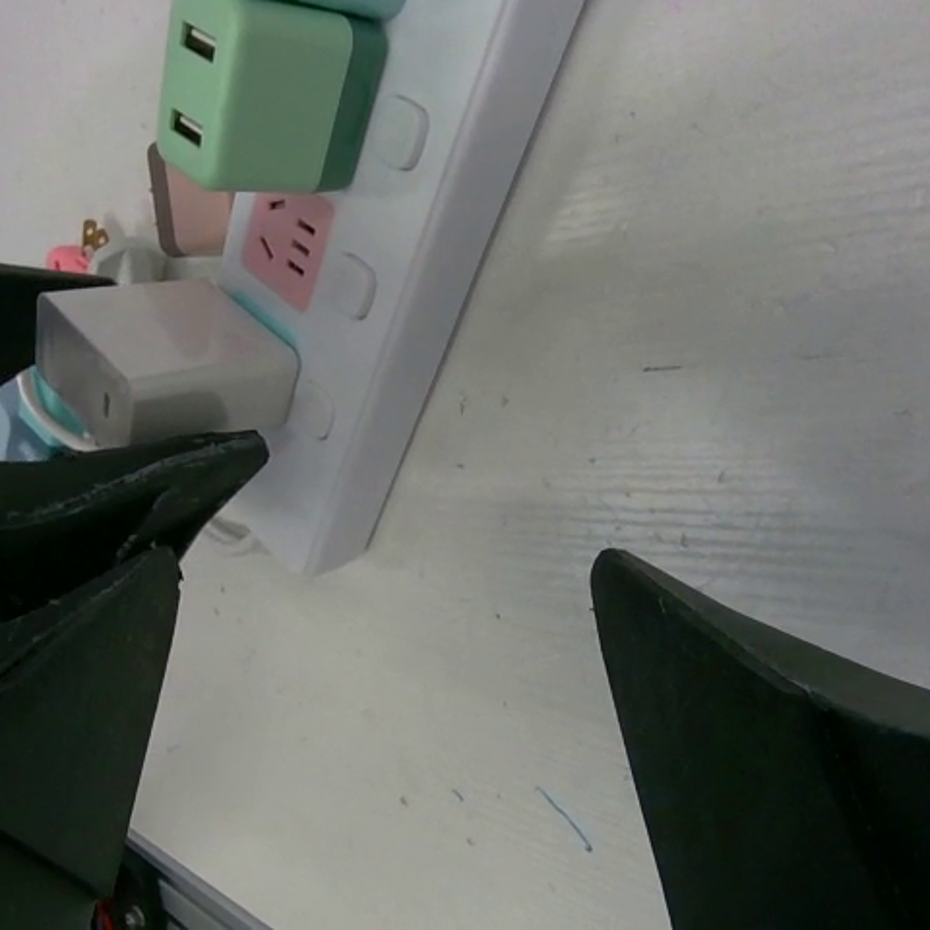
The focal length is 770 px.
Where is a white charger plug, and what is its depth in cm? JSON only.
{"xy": [163, 359], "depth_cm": 20.5}
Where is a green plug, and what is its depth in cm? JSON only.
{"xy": [270, 82], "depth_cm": 16.3}
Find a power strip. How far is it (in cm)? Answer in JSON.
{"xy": [473, 66], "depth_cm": 16.7}
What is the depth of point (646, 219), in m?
0.179
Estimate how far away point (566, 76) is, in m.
0.184
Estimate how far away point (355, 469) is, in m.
0.232
